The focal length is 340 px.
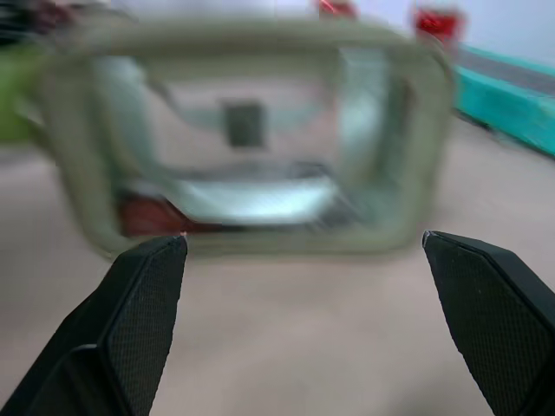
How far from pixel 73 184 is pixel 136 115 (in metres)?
0.061

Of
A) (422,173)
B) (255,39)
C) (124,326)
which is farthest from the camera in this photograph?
(422,173)

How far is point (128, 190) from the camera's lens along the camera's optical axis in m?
0.228

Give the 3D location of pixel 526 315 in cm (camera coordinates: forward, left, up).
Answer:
(6.0, -4.5, -1.9)

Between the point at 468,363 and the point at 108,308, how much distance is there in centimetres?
7.8

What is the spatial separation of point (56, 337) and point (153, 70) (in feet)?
0.546

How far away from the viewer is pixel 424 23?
380 mm

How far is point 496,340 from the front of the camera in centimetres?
6.8

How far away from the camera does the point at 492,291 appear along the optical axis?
0.229 ft

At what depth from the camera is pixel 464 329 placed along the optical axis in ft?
0.260

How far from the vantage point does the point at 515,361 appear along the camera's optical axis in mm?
62

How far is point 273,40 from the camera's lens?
175mm

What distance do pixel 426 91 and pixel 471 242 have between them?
13.7cm

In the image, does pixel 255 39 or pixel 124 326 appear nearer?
pixel 124 326

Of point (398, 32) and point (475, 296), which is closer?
point (475, 296)

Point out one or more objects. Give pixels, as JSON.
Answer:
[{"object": "pouch", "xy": [252, 130]}]

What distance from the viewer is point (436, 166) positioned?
0.717ft

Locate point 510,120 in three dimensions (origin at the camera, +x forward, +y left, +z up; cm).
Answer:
(40.5, -28.4, 10.5)
